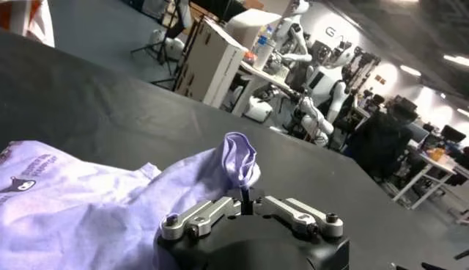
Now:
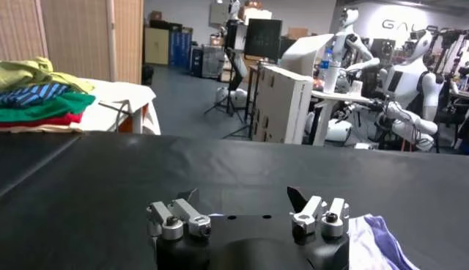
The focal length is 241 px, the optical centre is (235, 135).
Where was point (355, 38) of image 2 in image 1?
[299, 29]
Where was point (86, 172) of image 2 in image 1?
out of view
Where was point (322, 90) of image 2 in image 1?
[252, 64]
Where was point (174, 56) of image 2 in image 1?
out of view
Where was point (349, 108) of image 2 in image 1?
[273, 92]
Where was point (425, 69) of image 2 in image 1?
[340, 78]
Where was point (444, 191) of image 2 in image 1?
[310, 176]
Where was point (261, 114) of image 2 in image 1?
[188, 69]
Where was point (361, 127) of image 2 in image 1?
[280, 114]
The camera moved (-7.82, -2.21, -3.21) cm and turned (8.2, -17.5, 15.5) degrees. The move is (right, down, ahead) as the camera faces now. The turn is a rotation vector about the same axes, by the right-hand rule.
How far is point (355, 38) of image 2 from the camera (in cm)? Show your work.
Match in image 1: (299, 29)
Lens distortion: small
Without the rotation = (299, 29) rotated by (-8.2, 17.5, -15.5) degrees = (350, 34)
Shift in x = 350 − 355 = -5 px, too small to triangulate
Estimated depth ≈ 259.9 cm
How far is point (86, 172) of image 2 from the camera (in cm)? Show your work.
Match in image 1: out of view, so can't triangulate
Estimated depth ≈ 42.8 cm
